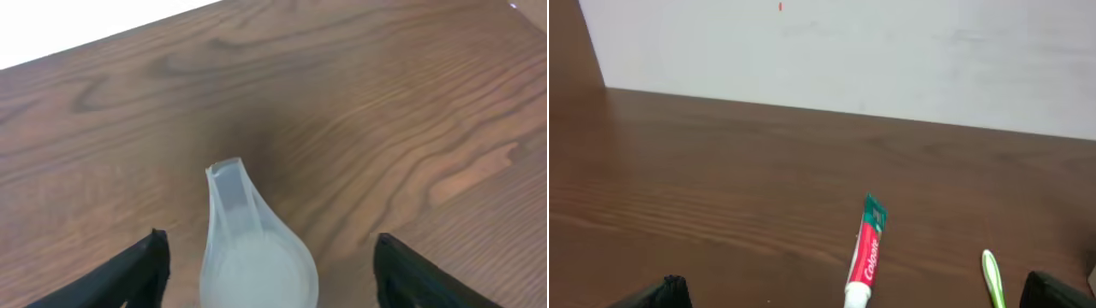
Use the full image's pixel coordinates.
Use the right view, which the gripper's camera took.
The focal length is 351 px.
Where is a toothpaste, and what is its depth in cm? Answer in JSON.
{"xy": [865, 258], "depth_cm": 30.5}
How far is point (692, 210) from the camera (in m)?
0.379
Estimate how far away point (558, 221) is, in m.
0.353
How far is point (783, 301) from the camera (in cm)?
28.8
